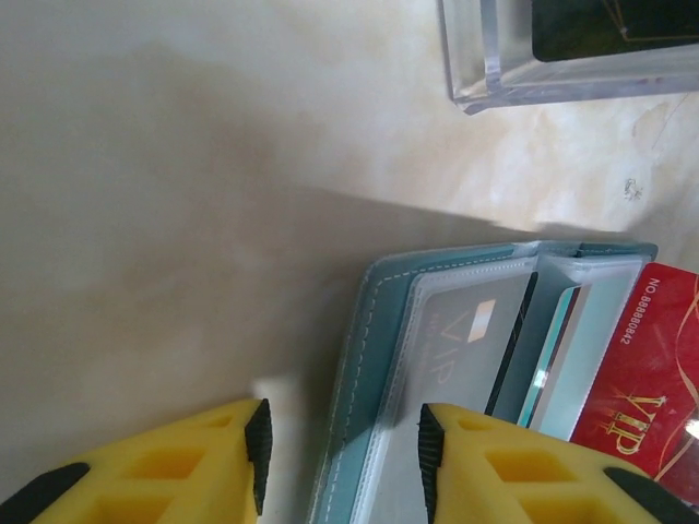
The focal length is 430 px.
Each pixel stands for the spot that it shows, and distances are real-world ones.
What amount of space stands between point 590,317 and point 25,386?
153mm

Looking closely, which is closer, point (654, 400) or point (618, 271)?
point (618, 271)

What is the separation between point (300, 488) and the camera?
0.375 ft

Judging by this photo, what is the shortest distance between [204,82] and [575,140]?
108 mm

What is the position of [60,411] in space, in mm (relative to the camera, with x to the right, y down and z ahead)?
(-49, 25, 73)

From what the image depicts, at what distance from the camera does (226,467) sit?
0.211 feet

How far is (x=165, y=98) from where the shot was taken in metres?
0.07

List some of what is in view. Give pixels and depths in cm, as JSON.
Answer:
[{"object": "open card holder", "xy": [366, 328], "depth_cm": 8.0}, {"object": "table", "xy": [164, 218], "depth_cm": 7.2}, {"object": "red card", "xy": [644, 371], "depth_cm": 16.6}]

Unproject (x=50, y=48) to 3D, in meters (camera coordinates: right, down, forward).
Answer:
(-0.038, -0.029, 0.056)

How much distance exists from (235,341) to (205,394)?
0.01 metres

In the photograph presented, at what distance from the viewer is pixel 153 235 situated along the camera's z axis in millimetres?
71

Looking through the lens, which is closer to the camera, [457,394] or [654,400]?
[457,394]

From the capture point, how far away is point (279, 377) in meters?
0.10

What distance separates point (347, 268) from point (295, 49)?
0.04 m

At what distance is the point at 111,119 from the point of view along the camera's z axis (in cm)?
6.3

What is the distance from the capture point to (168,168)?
69 mm

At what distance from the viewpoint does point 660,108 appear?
0.15 m

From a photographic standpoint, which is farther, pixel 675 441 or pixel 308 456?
pixel 675 441
